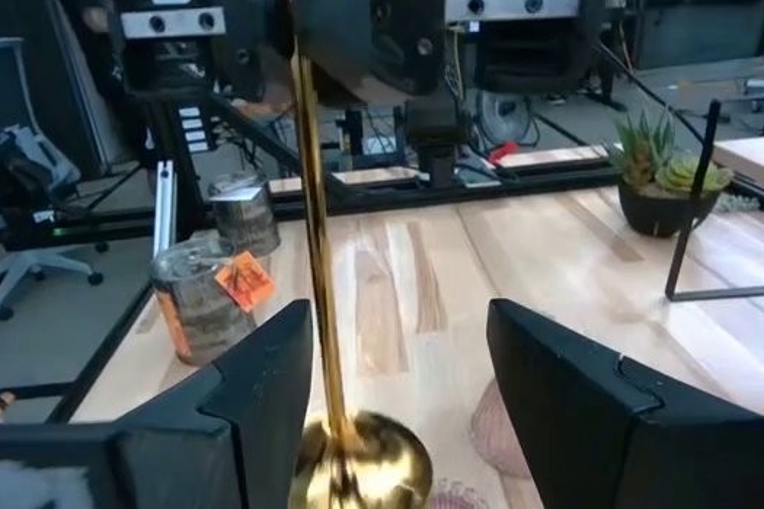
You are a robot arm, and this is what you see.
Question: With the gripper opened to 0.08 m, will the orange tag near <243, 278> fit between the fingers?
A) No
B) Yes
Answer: B) Yes

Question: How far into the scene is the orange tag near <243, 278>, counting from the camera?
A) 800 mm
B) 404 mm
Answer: B) 404 mm

